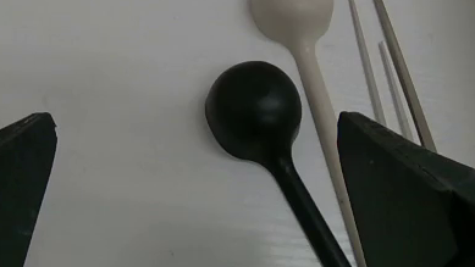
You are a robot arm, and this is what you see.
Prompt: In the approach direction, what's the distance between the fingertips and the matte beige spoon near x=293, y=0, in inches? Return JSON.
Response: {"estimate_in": 4.2}

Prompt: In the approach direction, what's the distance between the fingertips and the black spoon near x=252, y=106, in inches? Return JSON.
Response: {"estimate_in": 1.7}

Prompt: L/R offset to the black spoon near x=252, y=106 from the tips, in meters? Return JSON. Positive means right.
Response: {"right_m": 0.025}

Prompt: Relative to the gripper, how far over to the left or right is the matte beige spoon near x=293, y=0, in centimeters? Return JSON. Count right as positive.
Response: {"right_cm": 5.0}

